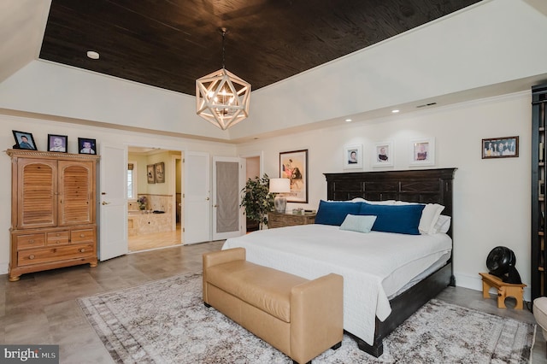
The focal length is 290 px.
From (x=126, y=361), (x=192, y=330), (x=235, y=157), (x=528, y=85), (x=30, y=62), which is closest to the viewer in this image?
(x=126, y=361)

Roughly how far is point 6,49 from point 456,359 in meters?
4.92

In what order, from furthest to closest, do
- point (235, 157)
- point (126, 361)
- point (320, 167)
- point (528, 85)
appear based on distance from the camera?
point (235, 157) > point (320, 167) > point (528, 85) > point (126, 361)

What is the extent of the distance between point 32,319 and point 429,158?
490cm

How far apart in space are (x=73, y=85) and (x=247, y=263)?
12.5ft

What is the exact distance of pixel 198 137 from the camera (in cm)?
638

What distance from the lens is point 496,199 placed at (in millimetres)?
3471

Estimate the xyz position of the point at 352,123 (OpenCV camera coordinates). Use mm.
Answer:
(1331, -986, 4859)

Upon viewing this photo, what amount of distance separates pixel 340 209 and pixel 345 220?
379mm

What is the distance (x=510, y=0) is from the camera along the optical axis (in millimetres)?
2676

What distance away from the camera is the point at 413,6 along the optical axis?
2812 millimetres

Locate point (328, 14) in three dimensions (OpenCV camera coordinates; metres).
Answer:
(0.56, -1.70, 2.93)

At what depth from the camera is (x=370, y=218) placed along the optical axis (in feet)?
11.9

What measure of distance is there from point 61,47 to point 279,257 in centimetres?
370

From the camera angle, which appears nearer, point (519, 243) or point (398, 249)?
point (398, 249)

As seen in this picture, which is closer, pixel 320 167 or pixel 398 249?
pixel 398 249

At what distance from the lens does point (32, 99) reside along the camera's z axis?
13.4 ft

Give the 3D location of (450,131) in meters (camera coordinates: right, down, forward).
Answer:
(2.34, -0.67, 3.81)

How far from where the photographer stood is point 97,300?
10.6ft

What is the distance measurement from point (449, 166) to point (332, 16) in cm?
243

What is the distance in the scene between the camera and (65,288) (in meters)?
3.63

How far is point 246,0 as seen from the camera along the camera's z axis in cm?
269

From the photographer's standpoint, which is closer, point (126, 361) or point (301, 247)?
point (126, 361)
